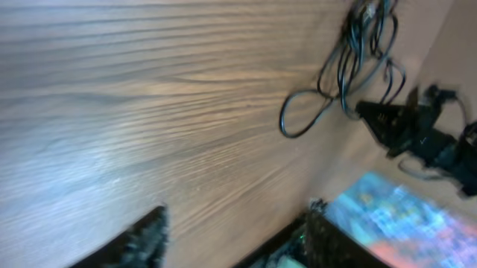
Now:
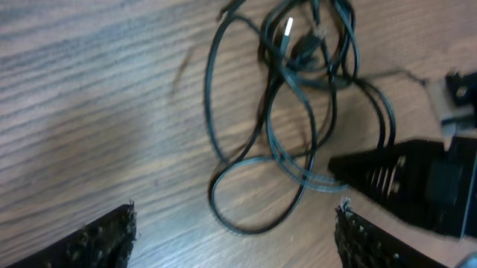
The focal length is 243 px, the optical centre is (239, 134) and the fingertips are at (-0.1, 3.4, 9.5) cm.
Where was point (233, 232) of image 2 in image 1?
[280, 134]
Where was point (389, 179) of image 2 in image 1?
[388, 123]
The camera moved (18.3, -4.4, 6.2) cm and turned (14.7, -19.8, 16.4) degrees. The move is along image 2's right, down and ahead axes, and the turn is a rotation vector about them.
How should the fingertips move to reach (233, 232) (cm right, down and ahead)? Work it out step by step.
In image 1: (280, 134)
Lens distortion: small
Corrected for the turn = (280, 134) rotated by (-14.7, 19.8, -16.4) degrees = (386, 175)
Disparity in x = 386 - 233 = 153 px
Pixels from centre = 386 - 239 = 147 px
Depth = (focal length * move right - pixels from centre * move ahead) / disparity = (243 * 18.3 - 147 * 6.2) / 153 = (4446.9 - 911.4) / 153 = 3535.5 / 153 = 23.1 cm
Right of the camera = (x - centre x) * depth / focal length = (233 - 239) * 23.1 / 243 = -0.6 cm
Down from the camera = (y - centre y) * depth / focal length = (232 - 134) * 23.1 / 243 = 9.3 cm
From the fingertips = (right, down, depth) - fingertips = (-0.6, 9.3, 23.1) - (-0.1, 3.4, 9.5) = (-0.5, 5.9, 13.6) cm
Between the fingers? no
